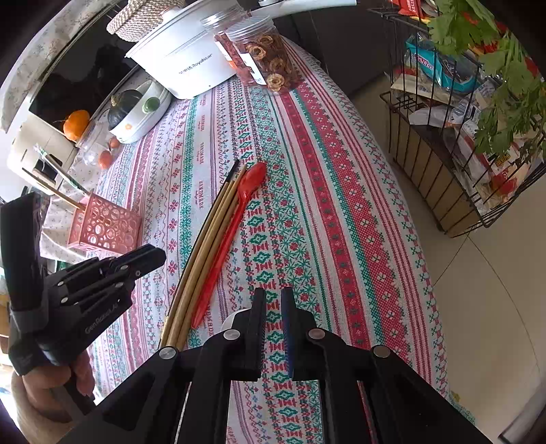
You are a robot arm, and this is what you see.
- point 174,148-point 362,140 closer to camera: point 362,140
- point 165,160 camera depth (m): 0.30
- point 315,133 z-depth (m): 0.20
